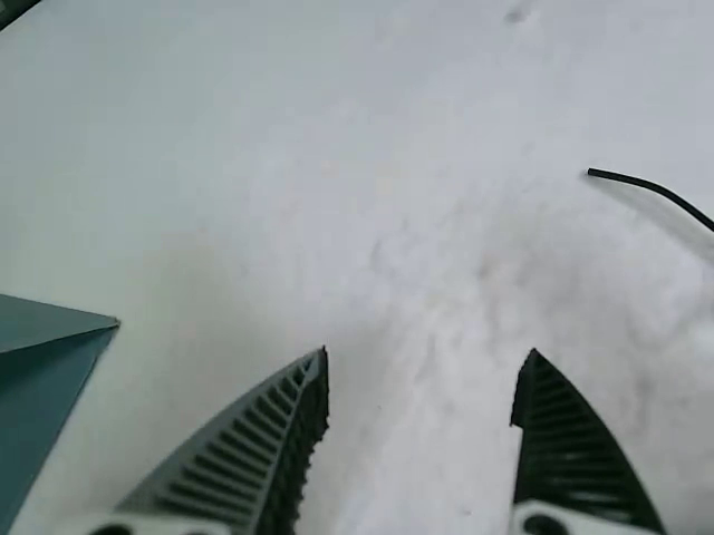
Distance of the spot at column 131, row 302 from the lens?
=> 9.4 inches.
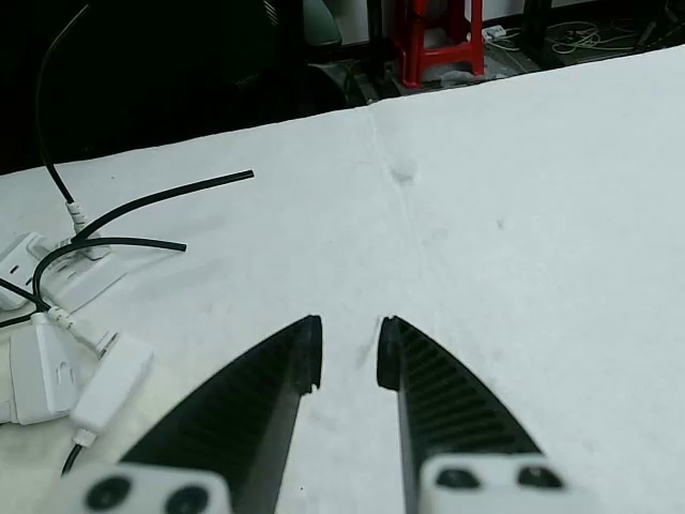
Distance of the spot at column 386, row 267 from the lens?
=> 12.3 inches.
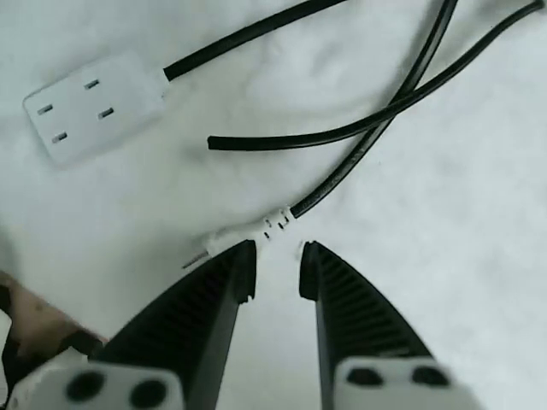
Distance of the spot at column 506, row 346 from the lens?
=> 6.4 inches.
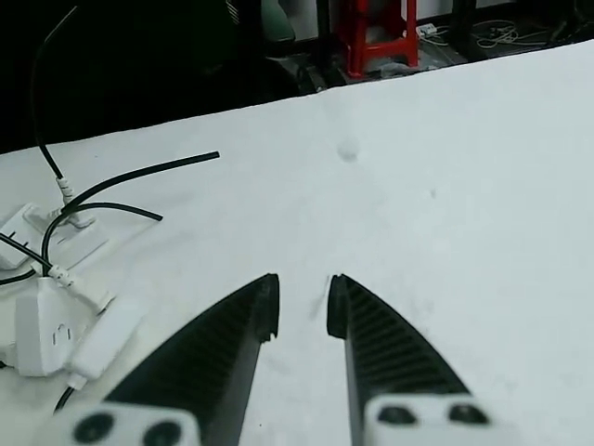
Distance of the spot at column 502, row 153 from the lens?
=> 13.9 inches.
